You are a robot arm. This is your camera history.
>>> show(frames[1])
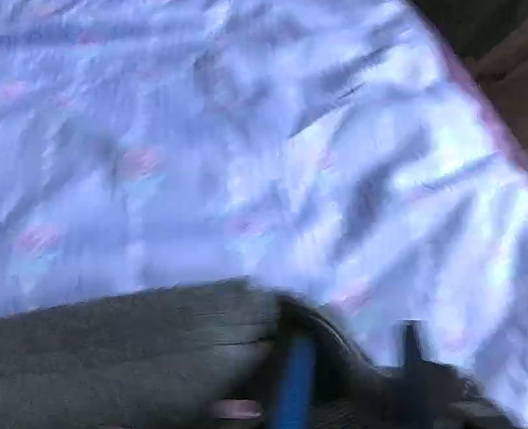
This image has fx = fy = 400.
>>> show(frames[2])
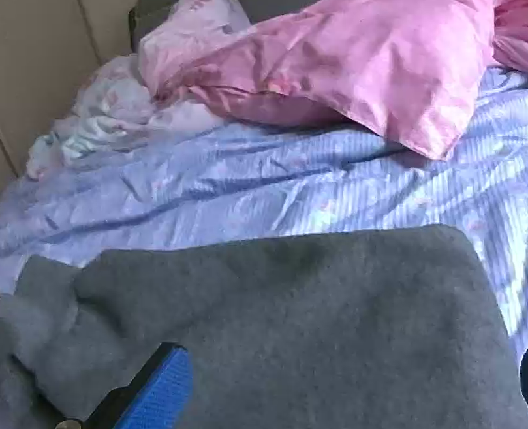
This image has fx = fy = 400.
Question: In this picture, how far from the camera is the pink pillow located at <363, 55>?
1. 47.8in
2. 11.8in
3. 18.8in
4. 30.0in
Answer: 3

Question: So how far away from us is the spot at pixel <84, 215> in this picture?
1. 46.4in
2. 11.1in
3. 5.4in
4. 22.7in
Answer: 4

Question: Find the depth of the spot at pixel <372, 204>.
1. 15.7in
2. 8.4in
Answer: 1

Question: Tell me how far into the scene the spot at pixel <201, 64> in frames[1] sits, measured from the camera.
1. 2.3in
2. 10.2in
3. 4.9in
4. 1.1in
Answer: 2

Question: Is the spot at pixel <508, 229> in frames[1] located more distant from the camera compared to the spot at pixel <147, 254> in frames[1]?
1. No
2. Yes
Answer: 2

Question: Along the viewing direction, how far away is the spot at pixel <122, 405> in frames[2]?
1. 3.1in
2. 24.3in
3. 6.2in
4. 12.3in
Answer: 1

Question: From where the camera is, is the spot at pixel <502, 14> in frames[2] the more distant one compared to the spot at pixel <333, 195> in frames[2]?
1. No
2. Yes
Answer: 2

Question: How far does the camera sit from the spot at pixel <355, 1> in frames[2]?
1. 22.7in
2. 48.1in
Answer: 1

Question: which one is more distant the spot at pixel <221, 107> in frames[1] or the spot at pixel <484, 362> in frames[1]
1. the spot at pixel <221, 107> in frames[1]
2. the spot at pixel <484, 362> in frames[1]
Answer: 1

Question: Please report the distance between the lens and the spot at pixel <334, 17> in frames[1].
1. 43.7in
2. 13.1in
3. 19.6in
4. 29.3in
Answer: 2

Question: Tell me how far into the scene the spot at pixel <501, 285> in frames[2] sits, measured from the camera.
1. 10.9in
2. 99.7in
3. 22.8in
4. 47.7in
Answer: 1

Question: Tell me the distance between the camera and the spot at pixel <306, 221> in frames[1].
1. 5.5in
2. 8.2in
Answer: 2

